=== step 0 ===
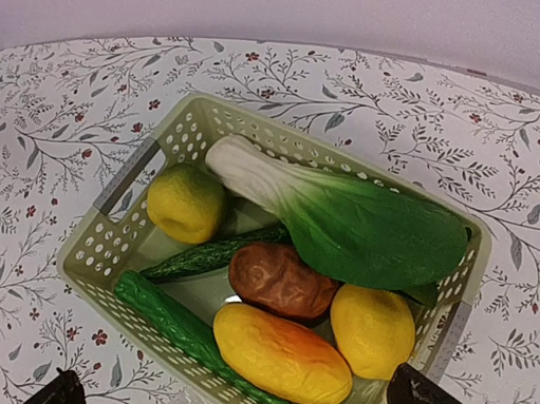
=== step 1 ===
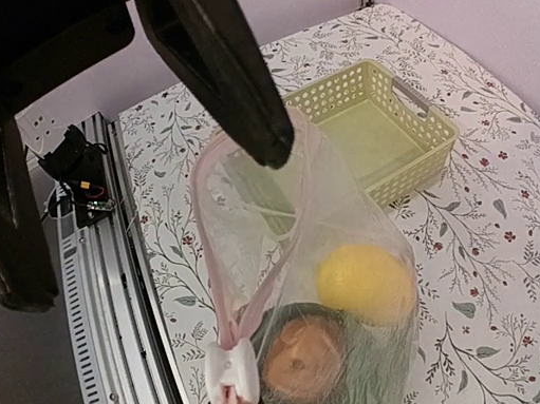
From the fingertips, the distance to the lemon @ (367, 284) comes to 0.173 metres.
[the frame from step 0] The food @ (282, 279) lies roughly 0.176 metres from the fingertips.
